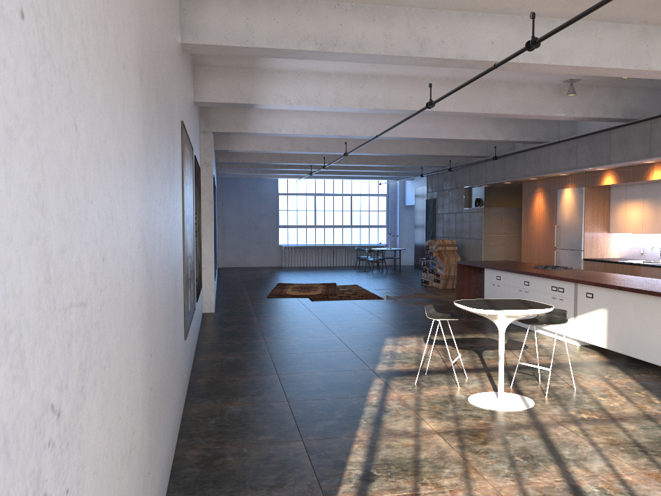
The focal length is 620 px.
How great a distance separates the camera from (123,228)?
91.9 inches

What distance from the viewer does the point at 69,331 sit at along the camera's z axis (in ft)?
4.91

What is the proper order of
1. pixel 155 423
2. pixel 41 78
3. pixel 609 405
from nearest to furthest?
pixel 41 78
pixel 155 423
pixel 609 405

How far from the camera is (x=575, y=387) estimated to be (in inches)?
251

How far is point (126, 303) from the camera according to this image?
2.39 metres

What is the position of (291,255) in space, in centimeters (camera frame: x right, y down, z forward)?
(-160, 32, 2517)

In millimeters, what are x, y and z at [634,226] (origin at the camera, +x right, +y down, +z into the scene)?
(5634, -400, 11266)

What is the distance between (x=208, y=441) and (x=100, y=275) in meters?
3.32

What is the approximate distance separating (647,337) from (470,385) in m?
2.30

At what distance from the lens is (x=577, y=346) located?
8531mm

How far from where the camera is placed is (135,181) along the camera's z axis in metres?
2.70

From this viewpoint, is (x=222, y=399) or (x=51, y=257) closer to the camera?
(x=51, y=257)

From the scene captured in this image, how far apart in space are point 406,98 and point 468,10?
117 inches

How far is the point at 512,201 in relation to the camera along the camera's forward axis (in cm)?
1577

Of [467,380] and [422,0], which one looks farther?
[467,380]

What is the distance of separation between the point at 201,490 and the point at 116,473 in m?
2.00

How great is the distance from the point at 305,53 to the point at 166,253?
3127 millimetres

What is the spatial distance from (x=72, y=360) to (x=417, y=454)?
11.5 feet

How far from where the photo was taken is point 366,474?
4.19 m

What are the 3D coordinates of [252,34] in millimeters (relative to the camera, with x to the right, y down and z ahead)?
(-779, -2117, 6205)

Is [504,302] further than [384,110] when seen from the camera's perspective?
No

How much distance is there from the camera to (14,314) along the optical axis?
1.10m

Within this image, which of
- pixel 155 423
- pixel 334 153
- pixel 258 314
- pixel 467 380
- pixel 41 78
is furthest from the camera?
pixel 334 153
